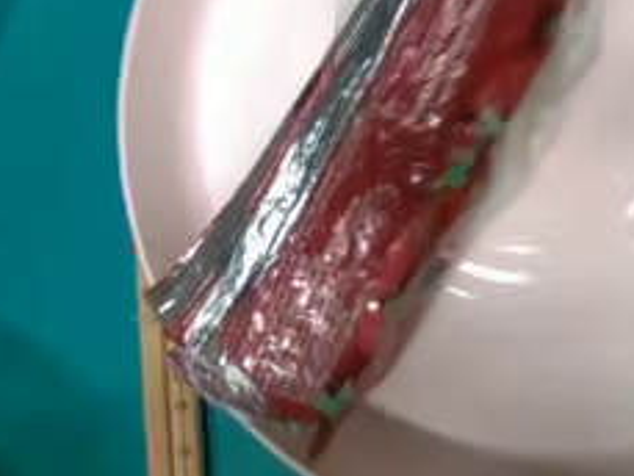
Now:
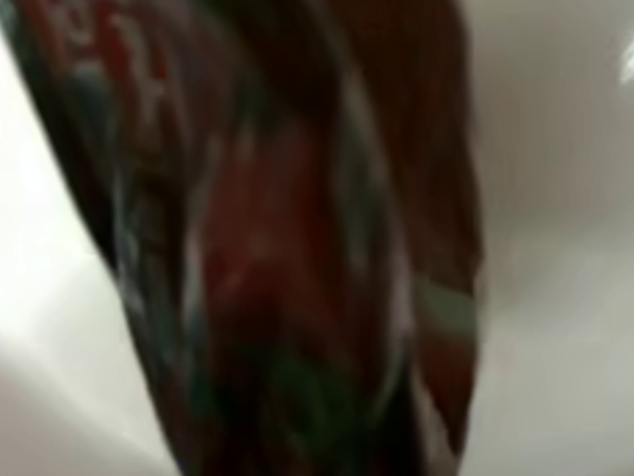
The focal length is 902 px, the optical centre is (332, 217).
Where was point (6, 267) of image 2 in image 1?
hidden
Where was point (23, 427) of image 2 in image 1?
hidden
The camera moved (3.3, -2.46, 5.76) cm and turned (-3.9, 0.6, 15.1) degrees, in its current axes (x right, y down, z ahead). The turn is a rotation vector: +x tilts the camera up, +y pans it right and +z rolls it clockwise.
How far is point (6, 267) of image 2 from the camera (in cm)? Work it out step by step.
In image 1: hidden, so can't triangulate
Depth by eye ≈ 15.9 cm
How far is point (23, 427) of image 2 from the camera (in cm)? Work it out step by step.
In image 1: hidden, so can't triangulate
Depth by eye ≈ 15.8 cm
